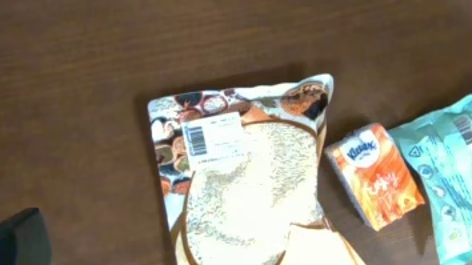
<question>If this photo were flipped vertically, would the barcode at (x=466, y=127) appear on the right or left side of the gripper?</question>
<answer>Right.</answer>
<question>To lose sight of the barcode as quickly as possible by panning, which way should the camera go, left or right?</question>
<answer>Left.</answer>
